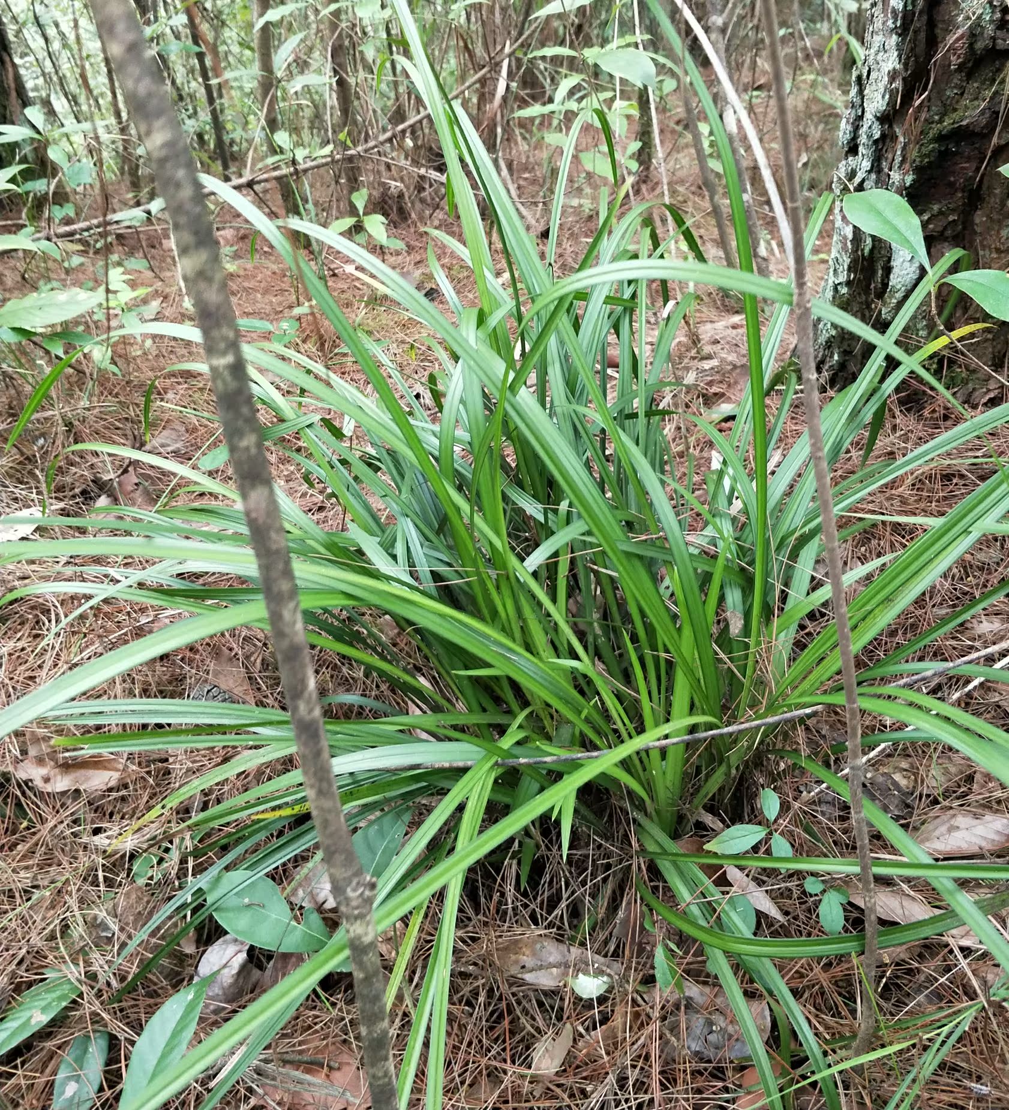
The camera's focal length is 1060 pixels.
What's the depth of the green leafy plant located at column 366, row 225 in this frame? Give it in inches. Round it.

I'd say 65 in.

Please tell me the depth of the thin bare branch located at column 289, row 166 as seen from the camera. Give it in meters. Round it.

1.87 m or so.

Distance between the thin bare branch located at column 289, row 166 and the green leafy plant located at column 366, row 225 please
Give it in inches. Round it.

It's about 12 in.

